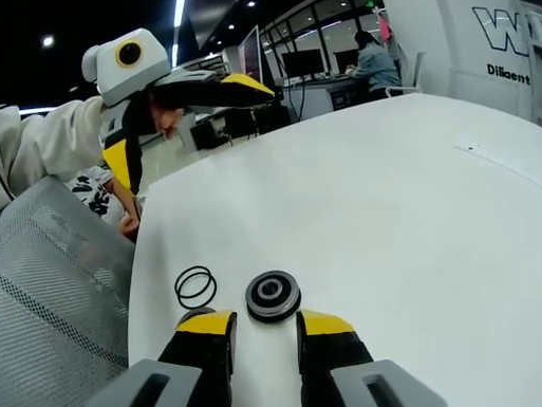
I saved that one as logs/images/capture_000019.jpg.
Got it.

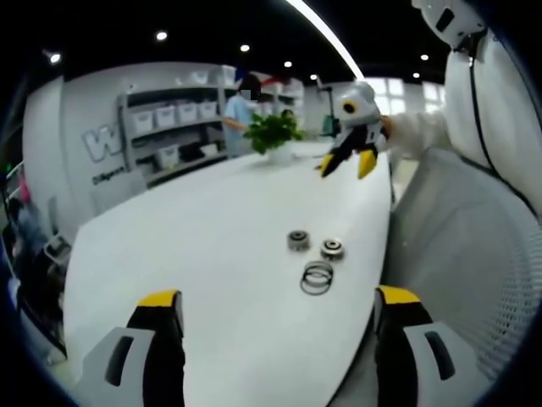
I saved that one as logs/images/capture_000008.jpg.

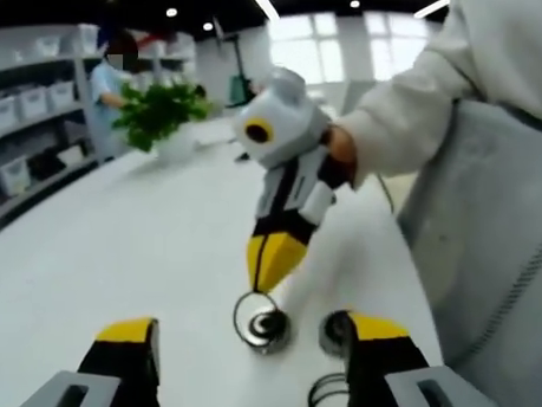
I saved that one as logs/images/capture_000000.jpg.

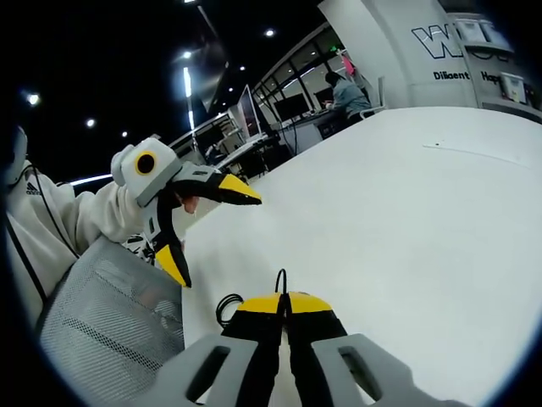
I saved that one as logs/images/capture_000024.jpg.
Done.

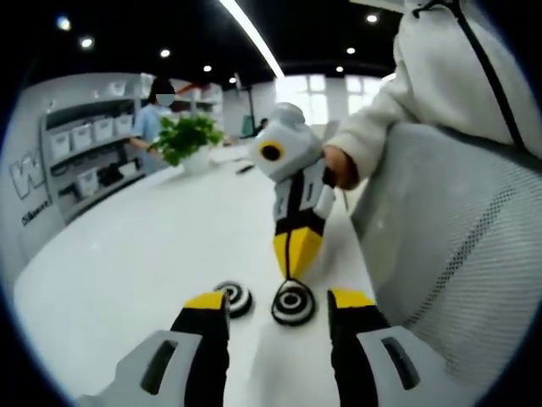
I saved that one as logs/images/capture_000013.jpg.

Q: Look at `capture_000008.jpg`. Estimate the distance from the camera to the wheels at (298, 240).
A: approx. 0.307 metres
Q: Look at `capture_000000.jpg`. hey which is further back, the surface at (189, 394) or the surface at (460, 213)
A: the surface at (460, 213)
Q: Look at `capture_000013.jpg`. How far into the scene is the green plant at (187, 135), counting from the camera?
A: approx. 0.689 metres
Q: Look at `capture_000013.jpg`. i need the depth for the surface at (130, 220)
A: approx. 0.406 metres
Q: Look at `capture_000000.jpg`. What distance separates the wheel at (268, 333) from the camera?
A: approx. 0.187 metres
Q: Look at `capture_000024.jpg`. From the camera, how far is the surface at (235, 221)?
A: approx. 0.411 metres
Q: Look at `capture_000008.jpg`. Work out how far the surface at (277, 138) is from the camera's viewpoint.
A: approx. 0.918 metres
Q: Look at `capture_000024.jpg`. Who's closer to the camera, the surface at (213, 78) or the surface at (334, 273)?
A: the surface at (334, 273)
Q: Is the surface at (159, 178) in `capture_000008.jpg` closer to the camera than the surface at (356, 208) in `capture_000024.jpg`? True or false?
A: false
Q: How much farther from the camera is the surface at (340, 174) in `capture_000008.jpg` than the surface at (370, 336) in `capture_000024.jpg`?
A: 0.600 metres
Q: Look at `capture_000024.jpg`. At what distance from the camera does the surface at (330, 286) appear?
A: approx. 0.164 metres
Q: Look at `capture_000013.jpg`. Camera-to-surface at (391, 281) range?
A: approx. 0.188 metres
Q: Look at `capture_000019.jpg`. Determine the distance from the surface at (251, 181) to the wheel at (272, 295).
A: approx. 0.252 metres
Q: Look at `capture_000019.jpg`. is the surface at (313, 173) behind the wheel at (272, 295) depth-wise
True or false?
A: true
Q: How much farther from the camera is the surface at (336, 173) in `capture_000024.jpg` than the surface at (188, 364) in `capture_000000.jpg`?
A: 0.202 metres
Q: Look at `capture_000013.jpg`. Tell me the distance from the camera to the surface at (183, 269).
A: approx. 0.230 metres
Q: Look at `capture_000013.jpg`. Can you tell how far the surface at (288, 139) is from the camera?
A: approx. 0.189 metres
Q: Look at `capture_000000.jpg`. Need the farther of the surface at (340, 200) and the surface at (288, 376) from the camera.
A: the surface at (340, 200)
